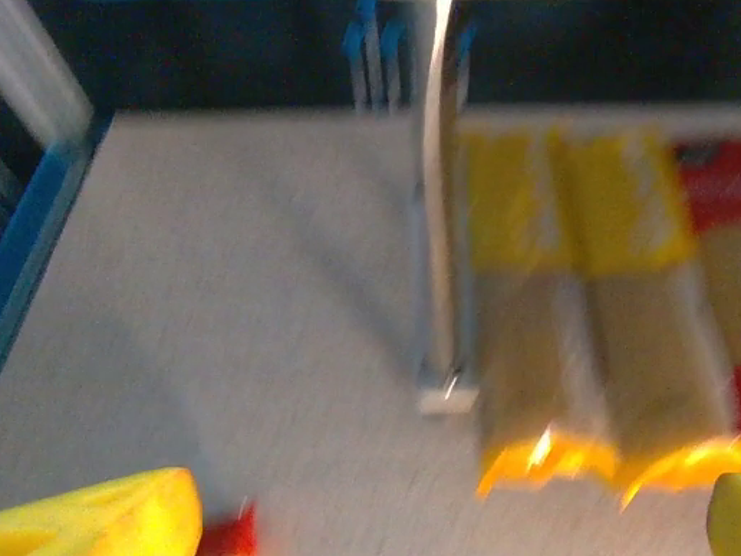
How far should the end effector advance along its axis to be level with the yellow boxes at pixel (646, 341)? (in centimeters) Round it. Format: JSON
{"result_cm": 23}
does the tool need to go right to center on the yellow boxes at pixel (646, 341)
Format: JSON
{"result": true}
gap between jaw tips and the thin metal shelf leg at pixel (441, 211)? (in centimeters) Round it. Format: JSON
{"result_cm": 16}
